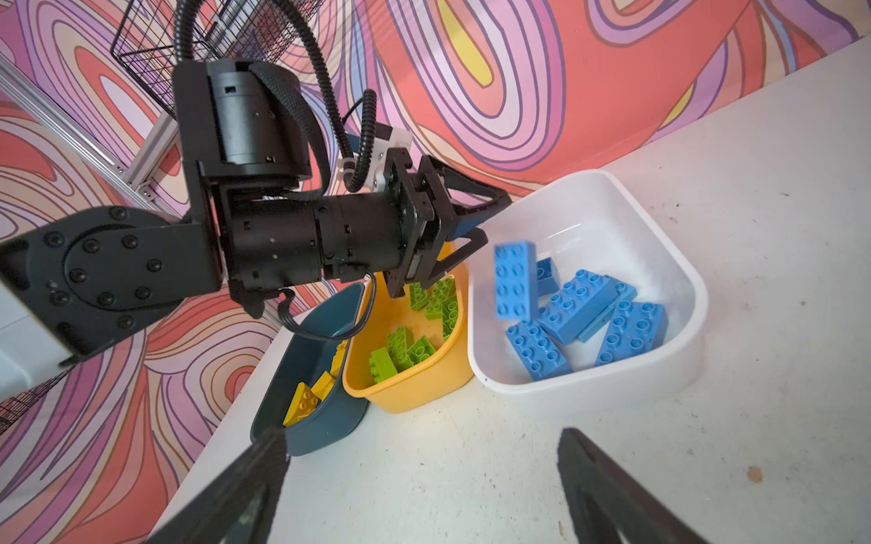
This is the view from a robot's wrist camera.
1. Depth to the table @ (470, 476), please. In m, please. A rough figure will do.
0.26 m
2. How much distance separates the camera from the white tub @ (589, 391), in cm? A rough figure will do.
20 cm
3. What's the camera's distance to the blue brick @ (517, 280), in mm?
293 mm
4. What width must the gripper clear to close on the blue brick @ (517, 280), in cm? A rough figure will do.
4 cm
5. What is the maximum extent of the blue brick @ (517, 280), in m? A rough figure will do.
0.07 m
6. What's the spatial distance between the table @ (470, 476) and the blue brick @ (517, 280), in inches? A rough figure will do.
7 in
